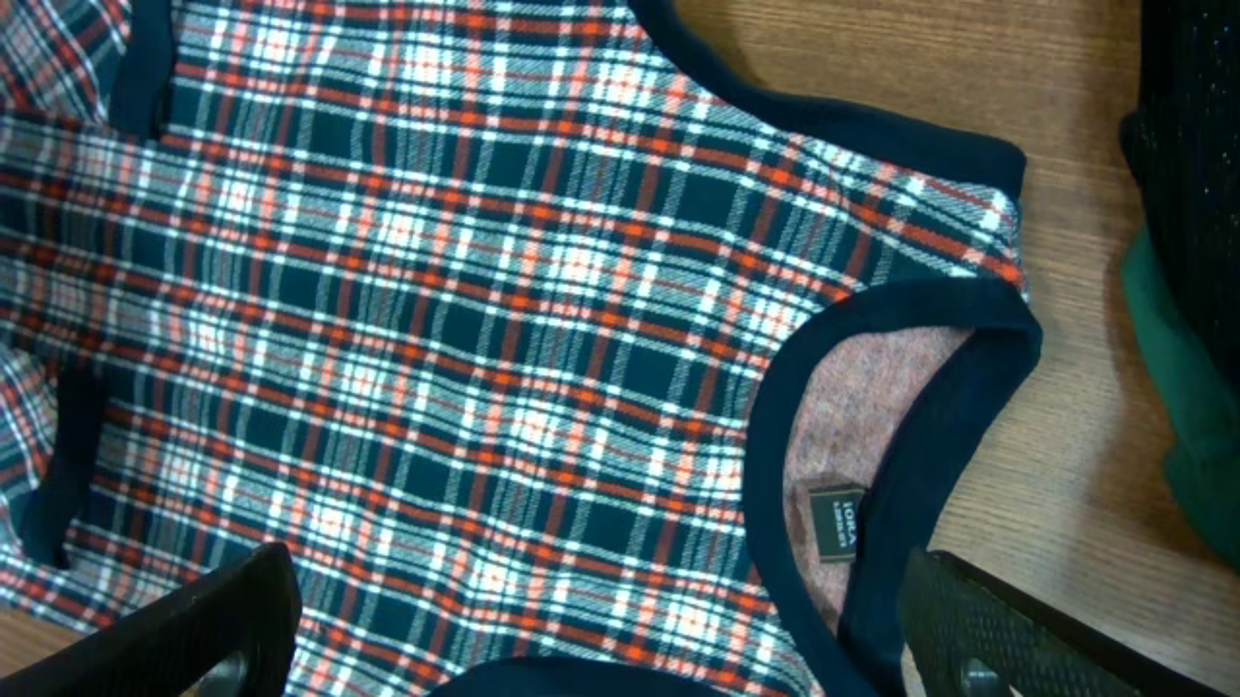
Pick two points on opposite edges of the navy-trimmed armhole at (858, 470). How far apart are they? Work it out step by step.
Physical size: about 15.1 cm
Endpoints: (793, 635), (935, 279)
Apparent size = sqrt((935 - 793)^2 + (635 - 279)^2) = 383 px
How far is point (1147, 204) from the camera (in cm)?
22.1
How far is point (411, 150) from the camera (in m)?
0.282
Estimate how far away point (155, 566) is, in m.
0.329
